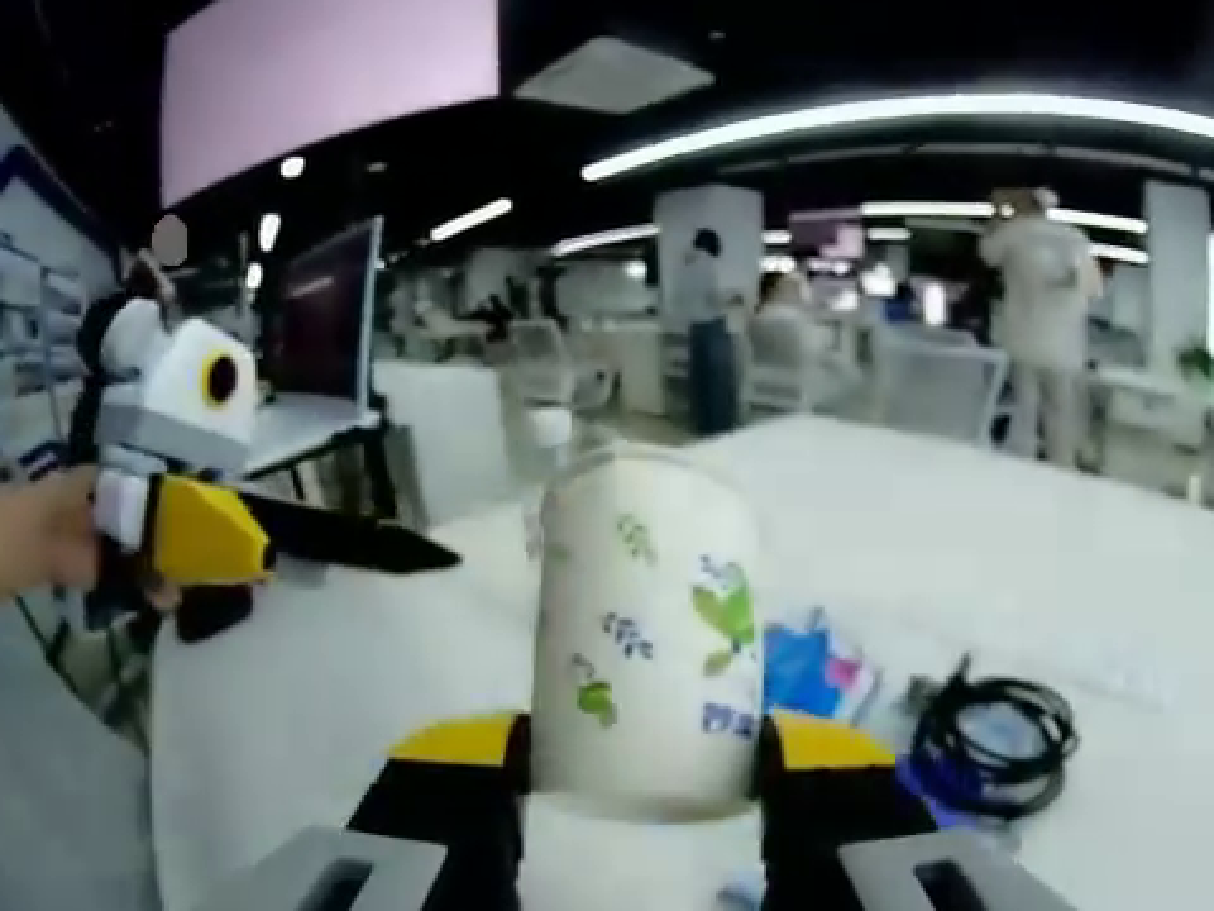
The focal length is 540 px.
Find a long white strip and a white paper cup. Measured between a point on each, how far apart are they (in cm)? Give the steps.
Long white strip: pixel (1020, 105), depth ~ 226.1 cm
White paper cup: pixel (648, 654), depth ~ 9.9 cm
Offset across the image ~ 369.3 cm
Depth offset = 226.1 - 9.9 = 216.2 cm
Distance = sqrt(offset across the image**2 + depth offset**2) = sqrt(369.3**2 + 216.2**2) = 427.9 cm
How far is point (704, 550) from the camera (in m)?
0.115
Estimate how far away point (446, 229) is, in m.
5.165
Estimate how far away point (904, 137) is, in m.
3.872
